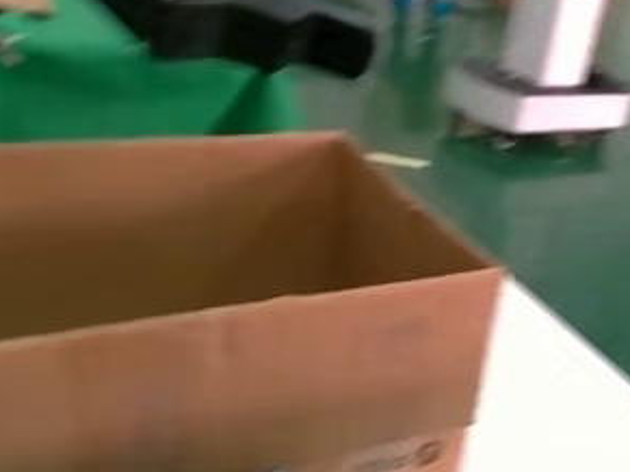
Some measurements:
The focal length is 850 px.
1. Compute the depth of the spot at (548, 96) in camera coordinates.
approx. 319.6 cm
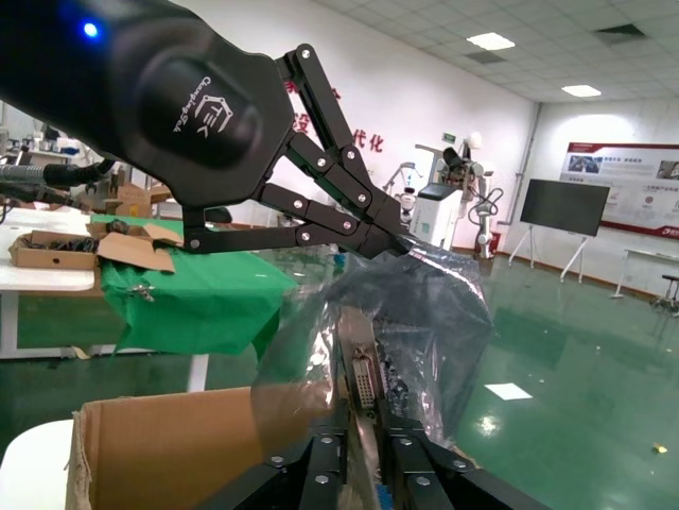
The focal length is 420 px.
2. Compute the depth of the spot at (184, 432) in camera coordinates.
approx. 40.8 cm
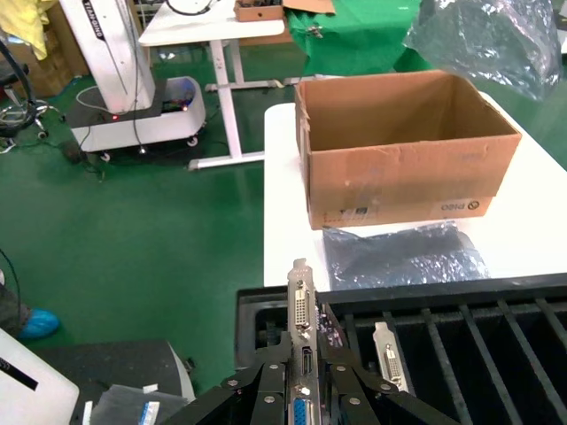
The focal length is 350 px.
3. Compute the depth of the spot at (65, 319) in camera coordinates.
approx. 130.8 cm
